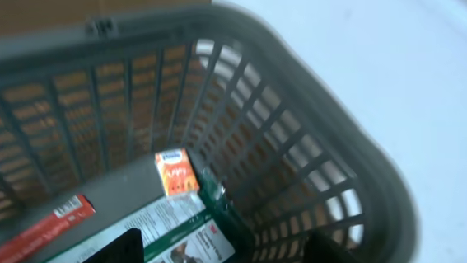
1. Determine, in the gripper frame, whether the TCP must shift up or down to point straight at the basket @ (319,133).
In the gripper frame, the vertical direction toward the basket @ (319,133) is down.
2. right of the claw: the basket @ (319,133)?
yes
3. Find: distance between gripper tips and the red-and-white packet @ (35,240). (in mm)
My estimate: 343 mm.
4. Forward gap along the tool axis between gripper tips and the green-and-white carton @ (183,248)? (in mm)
207 mm from the fingertips.
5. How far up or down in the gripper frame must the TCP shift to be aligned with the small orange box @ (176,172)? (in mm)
The TCP, moving up or down in the gripper's frame to center on the small orange box @ (176,172), needs to go 141 mm down.
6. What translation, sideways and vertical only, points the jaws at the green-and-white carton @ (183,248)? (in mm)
Move 55 mm left and 221 mm down to align with the green-and-white carton @ (183,248).
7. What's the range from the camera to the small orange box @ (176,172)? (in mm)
The small orange box @ (176,172) sits about 409 mm away.
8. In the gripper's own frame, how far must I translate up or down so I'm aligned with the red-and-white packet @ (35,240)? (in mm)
The up/down move of the end effector in its own frame that lines it up with the red-and-white packet @ (35,240) is 177 mm down.
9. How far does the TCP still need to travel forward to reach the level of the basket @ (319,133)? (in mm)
Around 180 mm forward.
